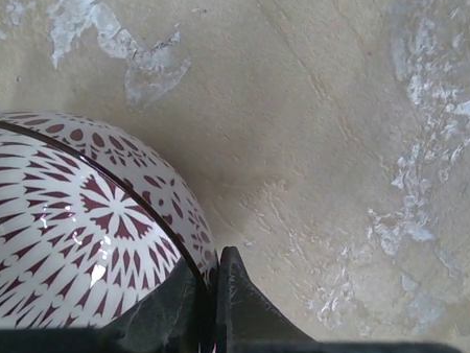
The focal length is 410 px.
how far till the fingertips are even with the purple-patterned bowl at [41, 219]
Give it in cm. 2 cm
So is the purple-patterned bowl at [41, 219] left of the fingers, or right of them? left
